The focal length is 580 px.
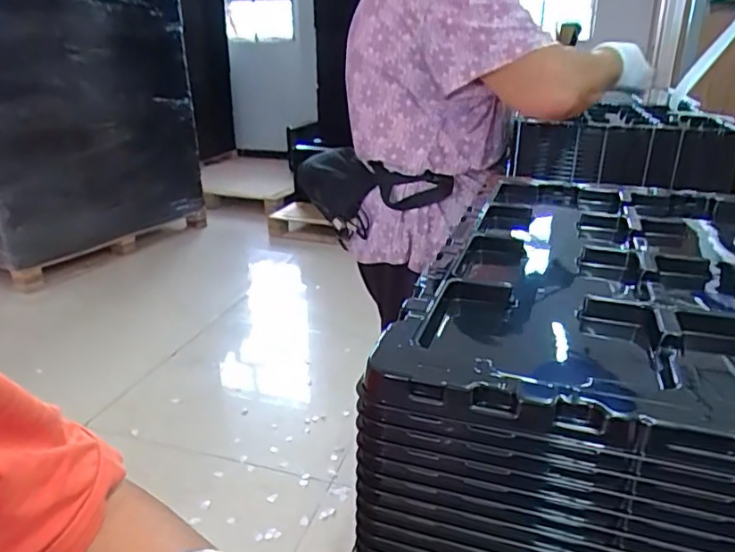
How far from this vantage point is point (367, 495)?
0.273 meters

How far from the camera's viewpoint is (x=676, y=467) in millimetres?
188

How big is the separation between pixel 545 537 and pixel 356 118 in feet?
3.069

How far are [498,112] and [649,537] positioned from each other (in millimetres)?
892

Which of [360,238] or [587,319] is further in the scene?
[360,238]

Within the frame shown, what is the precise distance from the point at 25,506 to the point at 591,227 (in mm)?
392

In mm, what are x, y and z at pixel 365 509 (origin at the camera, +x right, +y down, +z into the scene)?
(-1, 110, 276)

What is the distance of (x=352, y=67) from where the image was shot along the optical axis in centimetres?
104.4

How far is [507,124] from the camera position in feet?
3.335

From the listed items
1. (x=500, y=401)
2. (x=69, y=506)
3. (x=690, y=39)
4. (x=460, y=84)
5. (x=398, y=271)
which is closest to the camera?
(x=500, y=401)

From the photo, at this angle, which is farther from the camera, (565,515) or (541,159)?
(541,159)

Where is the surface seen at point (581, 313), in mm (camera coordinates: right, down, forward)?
(107, 19, 291)

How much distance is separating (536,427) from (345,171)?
3.019ft

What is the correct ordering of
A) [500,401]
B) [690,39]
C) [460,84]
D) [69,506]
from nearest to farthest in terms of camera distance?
1. [500,401]
2. [69,506]
3. [460,84]
4. [690,39]

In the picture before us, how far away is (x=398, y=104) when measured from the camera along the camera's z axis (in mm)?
1009

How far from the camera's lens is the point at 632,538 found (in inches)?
7.95

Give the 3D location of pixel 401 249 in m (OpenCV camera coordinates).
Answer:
(0.061, -0.046, 1.028)

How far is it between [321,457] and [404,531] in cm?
152.1

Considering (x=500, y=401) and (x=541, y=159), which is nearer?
(x=500, y=401)

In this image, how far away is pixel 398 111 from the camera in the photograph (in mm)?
1016

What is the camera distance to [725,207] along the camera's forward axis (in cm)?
48.6

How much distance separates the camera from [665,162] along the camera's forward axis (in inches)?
39.33

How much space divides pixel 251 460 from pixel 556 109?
129.6cm
